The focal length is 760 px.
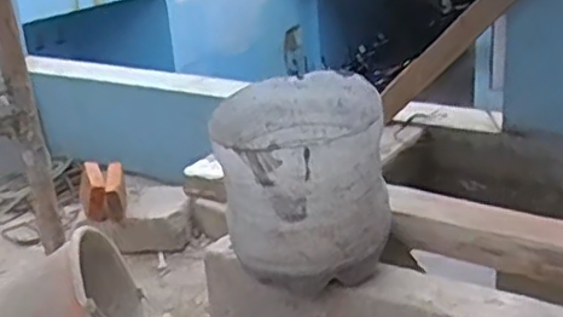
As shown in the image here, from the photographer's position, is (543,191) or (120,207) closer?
(543,191)

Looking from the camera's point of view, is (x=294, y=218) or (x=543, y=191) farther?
(x=543, y=191)

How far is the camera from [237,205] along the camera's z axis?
1.076 meters

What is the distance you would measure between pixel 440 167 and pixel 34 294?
3.081ft

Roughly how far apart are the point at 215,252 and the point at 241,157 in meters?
0.293

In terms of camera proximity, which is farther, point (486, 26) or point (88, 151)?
point (88, 151)

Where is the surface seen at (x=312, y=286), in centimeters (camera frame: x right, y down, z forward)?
(4.5, 18.5, 110.5)

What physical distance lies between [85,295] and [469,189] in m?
0.908

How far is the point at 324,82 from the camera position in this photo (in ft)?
3.958

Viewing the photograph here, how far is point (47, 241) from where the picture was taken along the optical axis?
1523mm

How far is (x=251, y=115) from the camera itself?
1.198m

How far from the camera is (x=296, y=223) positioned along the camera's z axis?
1.040m

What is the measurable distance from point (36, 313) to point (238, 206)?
0.499m

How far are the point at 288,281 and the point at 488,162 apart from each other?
0.786m

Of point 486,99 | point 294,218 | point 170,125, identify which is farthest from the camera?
point 170,125

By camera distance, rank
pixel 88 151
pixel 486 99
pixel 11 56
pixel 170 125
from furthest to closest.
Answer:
pixel 88 151, pixel 170 125, pixel 486 99, pixel 11 56

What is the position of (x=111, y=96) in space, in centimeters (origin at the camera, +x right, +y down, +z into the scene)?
(-50.0, -18.3, 228.0)

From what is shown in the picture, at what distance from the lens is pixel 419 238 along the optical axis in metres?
1.199

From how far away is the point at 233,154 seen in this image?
102.5cm

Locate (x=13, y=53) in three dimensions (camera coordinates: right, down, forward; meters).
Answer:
(-0.479, -0.187, 1.393)

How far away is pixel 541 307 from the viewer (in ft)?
3.393

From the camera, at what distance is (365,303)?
43.51 inches

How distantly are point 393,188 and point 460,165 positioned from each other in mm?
547
